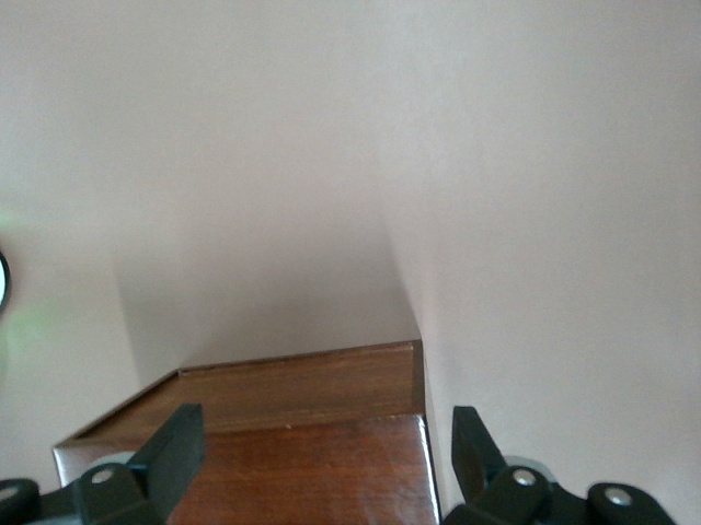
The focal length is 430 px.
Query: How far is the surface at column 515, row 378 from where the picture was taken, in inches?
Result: 20.9 in
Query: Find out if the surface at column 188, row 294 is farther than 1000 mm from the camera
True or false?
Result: false
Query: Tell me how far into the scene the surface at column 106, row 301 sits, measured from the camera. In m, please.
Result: 0.601 m
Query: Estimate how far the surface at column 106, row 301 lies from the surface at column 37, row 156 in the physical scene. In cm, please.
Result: 22.4 cm
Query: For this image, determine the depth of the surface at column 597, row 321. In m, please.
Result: 0.510 m
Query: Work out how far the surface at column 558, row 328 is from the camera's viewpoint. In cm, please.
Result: 51.8 cm
